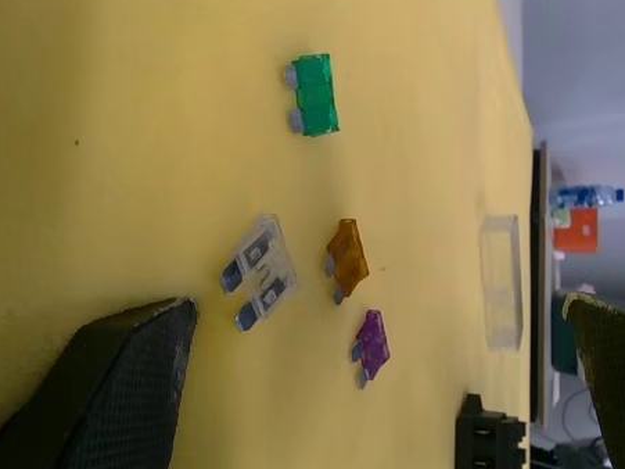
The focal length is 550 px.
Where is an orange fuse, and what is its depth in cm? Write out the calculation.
Position in the image: (347, 257)
Edge pixels: (337, 228), (353, 291)
Size in the image = √((353 - 337)² + (291 - 228)²) = 65 px
Actual size ≈ 1.9 cm
Depth = focal length × actual size / size in the image = 550 × 1.9 / 65 = 16.1 cm
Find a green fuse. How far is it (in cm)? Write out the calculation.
Position in the image: (315, 93)
Edge pixels: (306, 56), (316, 136)
Size in the image = √((316 - 306)² + (136 - 56)²) = 81 px
Actual size ≈ 1.9 cm
Depth = focal length × actual size / size in the image = 550 × 1.9 / 81 = 12.9 cm
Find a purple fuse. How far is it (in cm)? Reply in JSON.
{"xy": [370, 346], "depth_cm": 16.8}
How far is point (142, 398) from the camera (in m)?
0.072
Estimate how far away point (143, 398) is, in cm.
7.3
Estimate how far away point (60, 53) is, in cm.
7.3
